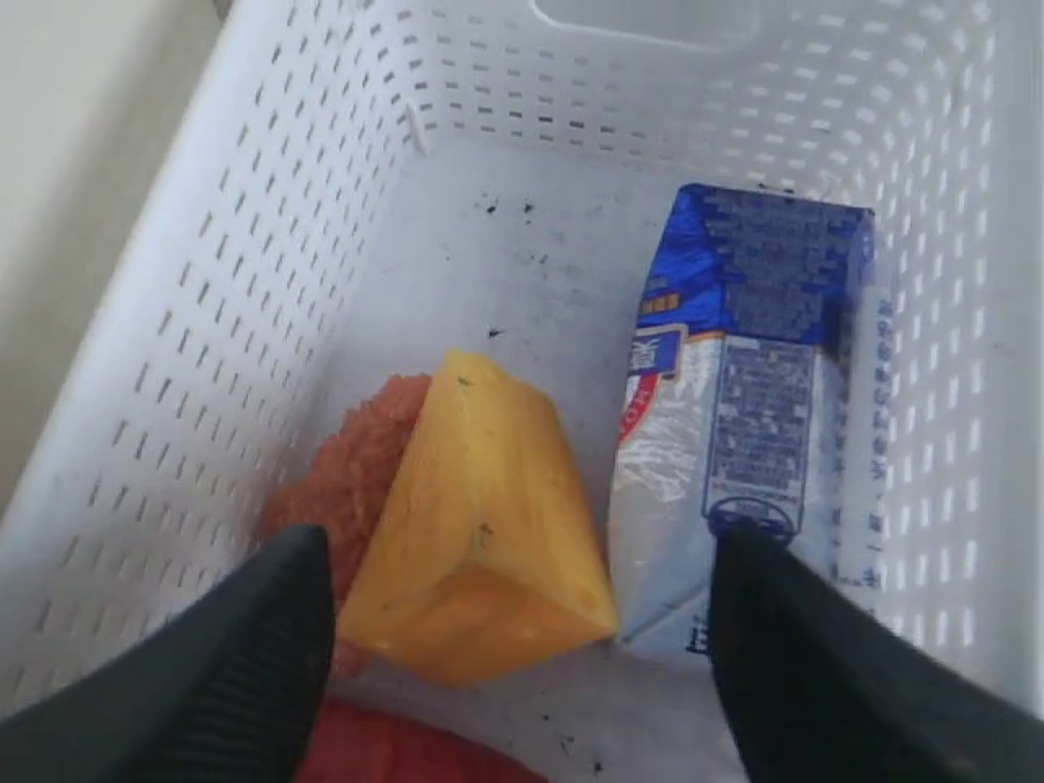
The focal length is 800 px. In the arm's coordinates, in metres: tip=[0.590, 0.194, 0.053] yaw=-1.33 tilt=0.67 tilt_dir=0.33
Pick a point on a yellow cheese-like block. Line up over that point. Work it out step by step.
Yellow cheese-like block: at (480, 583)
Going straight down, the gripper lands at: (532, 592)
Error right in the image ≈ -0.010 m
Error up in the image ≈ 0.001 m
Image right, in the arm's axes = (cos(yaw), sin(yaw)) = (cos(-1.33), sin(-1.33)) = (0.238, -0.971)
Image up, in the arm's axes = (-sin(yaw), cos(yaw)) = (0.971, 0.238)
Move = error right · image right + error up · image up = -0.010 · (0.238, -0.971) + 0.001 · (0.971, 0.238) = (-0.001, 0.010) m
New position = tip + move = (0.590, 0.194) + (-0.001, 0.010) = (0.589, 0.204) m
Distance to move = √((-0.001)² + 0.010²) = 0.010 m
Lined up already (within 0.02 m)? 0.010 < 0.02, so yes
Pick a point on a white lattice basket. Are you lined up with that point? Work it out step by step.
White lattice basket: at (397, 180)
Going straight down, the gripper lands at: (532, 592)
Error right in the image ≈ -0.042 m
Error up in the image ≈ 0.116 m
Image right, in the arm's axes = (cos(yaw), sin(yaw)) = (cos(-1.33), sin(-1.33)) = (0.238, -0.971)
Image up, in the arm's axes = (-sin(yaw), cos(yaw)) = (0.971, 0.238)
Move = error right · image right + error up · image up = -0.042 · (0.238, -0.971) + 0.116 · (0.971, 0.238) = (0.103, 0.068) m
New position = tip + move = (0.590, 0.194) + (0.103, 0.068) = (0.693, 0.262) m
Distance to move = √(0.103² + 0.068²) = 0.123 m
Lined up (within 0.02 m)? 0.123 ≥ 0.02, so no
